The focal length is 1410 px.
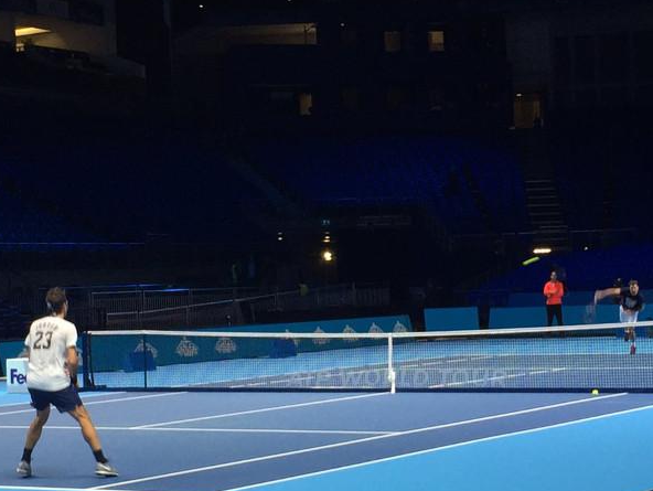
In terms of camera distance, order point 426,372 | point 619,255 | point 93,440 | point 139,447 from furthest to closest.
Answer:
point 619,255
point 426,372
point 139,447
point 93,440

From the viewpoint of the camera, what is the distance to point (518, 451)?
14047mm

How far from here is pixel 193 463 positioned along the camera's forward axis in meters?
13.9

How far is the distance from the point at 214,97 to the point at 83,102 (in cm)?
724

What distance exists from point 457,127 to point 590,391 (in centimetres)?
3324

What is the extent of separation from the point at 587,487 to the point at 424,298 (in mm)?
32786

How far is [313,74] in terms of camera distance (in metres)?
52.9

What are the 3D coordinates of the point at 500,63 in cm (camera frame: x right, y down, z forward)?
(662, -693, 5374)

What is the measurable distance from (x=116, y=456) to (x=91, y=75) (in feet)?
114

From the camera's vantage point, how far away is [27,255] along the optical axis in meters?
39.2

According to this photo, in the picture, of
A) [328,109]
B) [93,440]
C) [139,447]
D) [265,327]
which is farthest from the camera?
[328,109]

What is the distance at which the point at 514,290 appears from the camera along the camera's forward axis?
43.9 meters

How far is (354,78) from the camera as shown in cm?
5328

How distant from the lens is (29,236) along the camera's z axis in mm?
39843

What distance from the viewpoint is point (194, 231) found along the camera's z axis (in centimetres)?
4448

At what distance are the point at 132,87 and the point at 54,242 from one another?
11.6 m

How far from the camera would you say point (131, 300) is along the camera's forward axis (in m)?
35.3

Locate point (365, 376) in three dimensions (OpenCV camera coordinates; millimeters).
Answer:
(743, 2490, 26846)

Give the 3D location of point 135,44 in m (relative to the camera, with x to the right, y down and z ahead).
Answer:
(-6.81, -7.14, 50.33)

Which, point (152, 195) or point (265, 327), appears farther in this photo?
point (152, 195)

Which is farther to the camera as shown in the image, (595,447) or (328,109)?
(328,109)

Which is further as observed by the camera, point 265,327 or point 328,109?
point 328,109

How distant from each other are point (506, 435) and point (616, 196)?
36292mm
